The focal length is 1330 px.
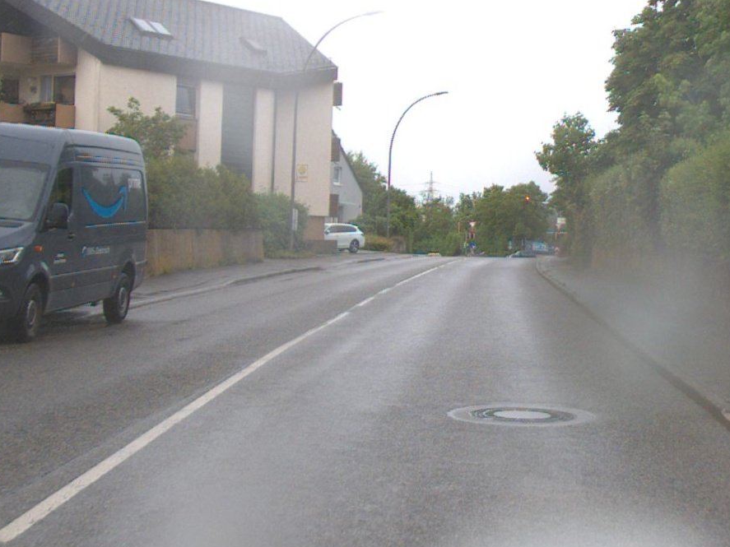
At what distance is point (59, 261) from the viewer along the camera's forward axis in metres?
17.2

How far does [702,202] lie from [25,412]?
12363 millimetres

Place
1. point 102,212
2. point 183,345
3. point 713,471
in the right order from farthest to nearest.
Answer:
1. point 102,212
2. point 183,345
3. point 713,471

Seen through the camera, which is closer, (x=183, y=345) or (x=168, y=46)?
(x=183, y=345)

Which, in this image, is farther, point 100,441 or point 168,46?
point 168,46

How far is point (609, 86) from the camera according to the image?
140 ft

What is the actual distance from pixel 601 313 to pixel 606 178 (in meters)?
15.5

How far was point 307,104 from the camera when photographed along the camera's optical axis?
64805 millimetres

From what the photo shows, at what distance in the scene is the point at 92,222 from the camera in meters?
18.5

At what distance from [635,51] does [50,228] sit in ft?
96.3

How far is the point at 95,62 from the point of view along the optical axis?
178 ft

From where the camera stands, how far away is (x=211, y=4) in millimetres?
65069

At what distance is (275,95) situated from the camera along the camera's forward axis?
6127 centimetres

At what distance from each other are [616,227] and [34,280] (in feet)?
68.6

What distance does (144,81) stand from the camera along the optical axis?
2192 inches

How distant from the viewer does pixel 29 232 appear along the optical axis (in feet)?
53.9

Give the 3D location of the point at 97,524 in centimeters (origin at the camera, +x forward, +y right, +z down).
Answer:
(679, -131, 118)

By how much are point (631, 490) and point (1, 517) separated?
3.37 metres

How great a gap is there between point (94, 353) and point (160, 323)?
15.1 ft

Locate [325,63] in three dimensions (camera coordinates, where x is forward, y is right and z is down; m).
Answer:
(65.43, -1.94, -9.82)

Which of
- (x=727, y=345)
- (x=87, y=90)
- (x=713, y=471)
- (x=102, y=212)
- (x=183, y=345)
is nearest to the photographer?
(x=713, y=471)

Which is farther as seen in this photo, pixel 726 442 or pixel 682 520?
pixel 726 442

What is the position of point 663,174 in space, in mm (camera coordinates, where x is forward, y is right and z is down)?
(25878, 5916, -1862)
